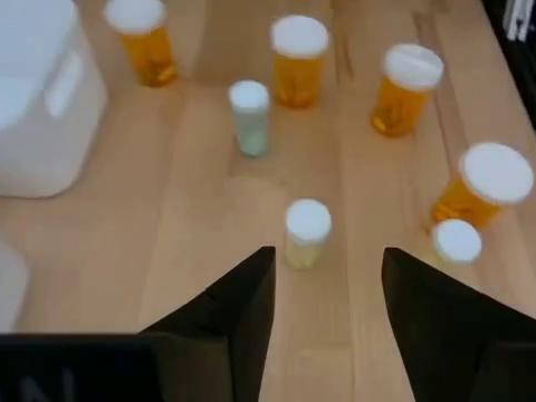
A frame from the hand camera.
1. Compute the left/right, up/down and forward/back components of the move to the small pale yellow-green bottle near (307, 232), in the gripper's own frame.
0.004 metres left, 0.031 metres down and 0.093 metres forward.
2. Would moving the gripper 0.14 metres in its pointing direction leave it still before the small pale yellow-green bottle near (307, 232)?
No.
